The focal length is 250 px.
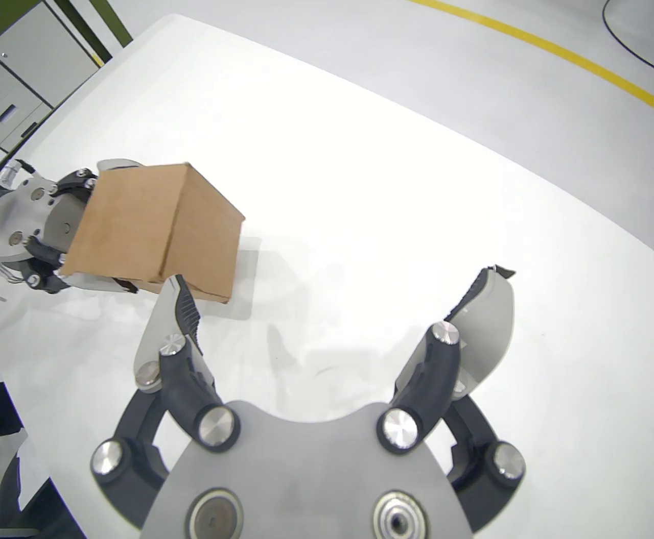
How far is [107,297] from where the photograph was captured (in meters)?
0.28

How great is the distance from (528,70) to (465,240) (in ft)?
4.76

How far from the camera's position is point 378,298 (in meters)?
0.24

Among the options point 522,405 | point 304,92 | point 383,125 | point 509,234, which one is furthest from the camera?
point 304,92

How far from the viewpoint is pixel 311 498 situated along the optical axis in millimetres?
47

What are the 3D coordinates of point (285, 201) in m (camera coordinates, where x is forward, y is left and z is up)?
(0.283, 0.042, 0.065)

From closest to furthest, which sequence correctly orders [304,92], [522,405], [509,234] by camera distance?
[522,405], [509,234], [304,92]

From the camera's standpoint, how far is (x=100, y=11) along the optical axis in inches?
15.30

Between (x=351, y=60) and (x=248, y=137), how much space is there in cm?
123.0

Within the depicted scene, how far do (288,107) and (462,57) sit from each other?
1324 mm

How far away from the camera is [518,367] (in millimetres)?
203

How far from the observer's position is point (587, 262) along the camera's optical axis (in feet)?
0.71

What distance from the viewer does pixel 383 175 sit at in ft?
0.90

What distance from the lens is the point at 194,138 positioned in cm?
33.2

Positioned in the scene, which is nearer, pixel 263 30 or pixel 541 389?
pixel 541 389

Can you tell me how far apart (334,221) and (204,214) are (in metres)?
0.14

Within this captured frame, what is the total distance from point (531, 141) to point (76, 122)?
1.41m

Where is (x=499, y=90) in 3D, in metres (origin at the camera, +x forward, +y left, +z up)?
(1.033, -0.800, 0.753)

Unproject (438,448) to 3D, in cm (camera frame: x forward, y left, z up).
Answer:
(19.4, -9.7, -16.0)

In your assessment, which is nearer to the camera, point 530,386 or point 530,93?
point 530,386

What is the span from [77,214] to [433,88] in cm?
135.1

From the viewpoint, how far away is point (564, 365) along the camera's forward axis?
0.20 metres

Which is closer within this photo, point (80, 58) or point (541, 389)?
point (541, 389)
